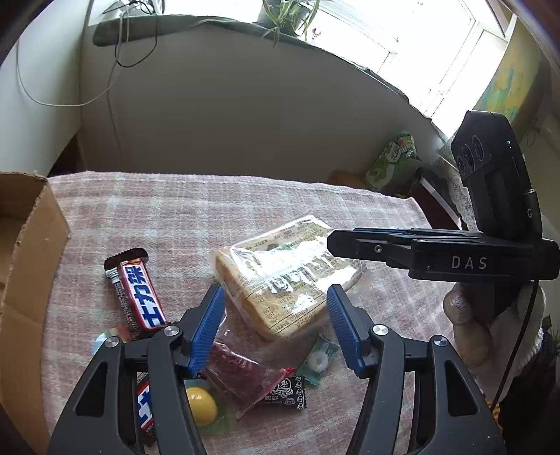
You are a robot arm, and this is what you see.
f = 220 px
Q1. Is the separation between the surface at (290, 394) and the camera under 10 cm? Format: JSON
A1. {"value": false}

Q2. I'm trying to figure out if the surface at (398, 219) or the surface at (252, 404) is closer to the camera. Which? Format: JSON
A2. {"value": "surface at (252, 404)"}

Q3. How far away does the surface at (239, 232) sit from the point where this was shot? In cm, please. Format: JSON
A3. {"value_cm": 21.0}

Q4. Depth-wise, which is further back, the surface at (414, 81) or the surface at (181, 65)? Format: JSON
A4. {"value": "surface at (414, 81)"}

